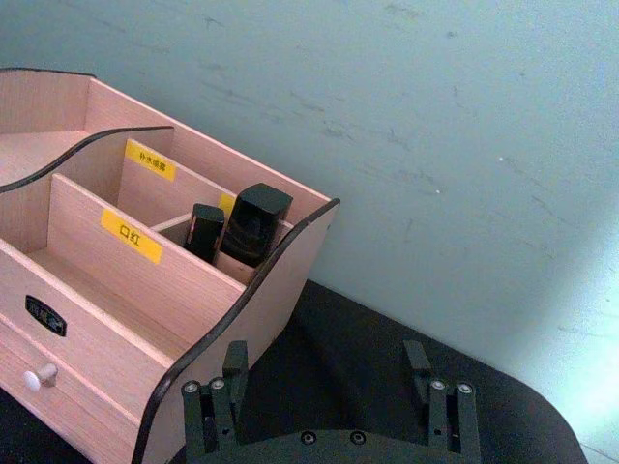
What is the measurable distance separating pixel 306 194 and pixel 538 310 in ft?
0.915

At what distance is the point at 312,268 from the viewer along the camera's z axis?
45.4cm

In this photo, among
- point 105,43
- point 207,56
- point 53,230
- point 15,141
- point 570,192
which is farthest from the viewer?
point 105,43

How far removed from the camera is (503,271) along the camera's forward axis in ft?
1.273

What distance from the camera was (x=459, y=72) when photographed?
336 millimetres

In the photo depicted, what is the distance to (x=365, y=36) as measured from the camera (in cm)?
34.8

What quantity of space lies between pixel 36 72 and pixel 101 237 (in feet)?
0.593

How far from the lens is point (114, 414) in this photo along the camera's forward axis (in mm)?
210

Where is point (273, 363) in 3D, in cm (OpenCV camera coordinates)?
(-2.8, 10.9, 31.5)

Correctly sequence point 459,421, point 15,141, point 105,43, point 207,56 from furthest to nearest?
point 105,43, point 207,56, point 15,141, point 459,421

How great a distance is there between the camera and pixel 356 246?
1.401 ft

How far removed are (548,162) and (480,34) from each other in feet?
0.424

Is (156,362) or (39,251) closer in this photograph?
(156,362)

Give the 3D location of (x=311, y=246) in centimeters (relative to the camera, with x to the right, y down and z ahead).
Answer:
(0.4, 1.1, 29.0)

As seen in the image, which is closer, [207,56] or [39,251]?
[39,251]

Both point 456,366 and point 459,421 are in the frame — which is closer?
point 459,421

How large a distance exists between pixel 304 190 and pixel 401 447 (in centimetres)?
22.8

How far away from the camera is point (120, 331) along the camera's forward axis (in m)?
0.180

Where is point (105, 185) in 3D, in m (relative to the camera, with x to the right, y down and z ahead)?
(-0.159, -0.037, 0.299)

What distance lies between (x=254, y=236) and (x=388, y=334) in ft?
0.792

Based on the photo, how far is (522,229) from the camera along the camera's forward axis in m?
0.368

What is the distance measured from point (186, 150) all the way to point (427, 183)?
23.3cm

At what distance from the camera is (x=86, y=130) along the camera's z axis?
1.260ft
